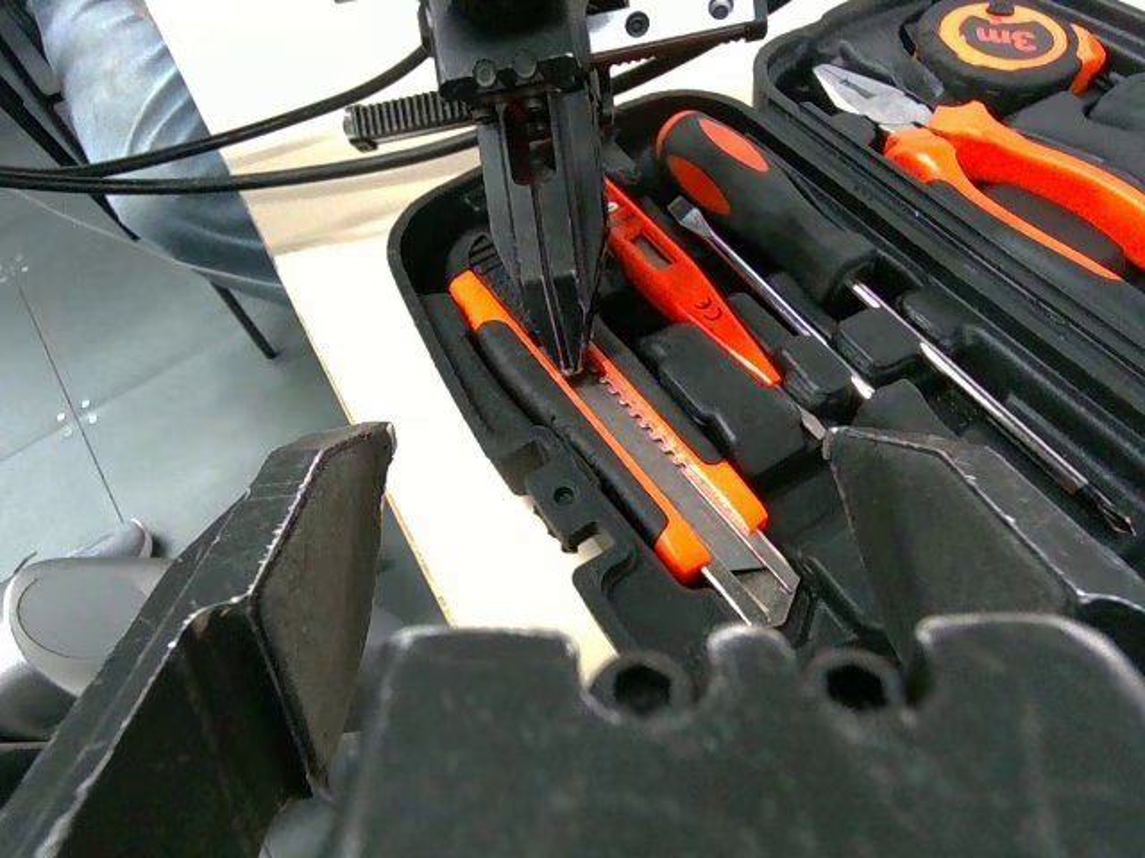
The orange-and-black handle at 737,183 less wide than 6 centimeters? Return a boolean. True
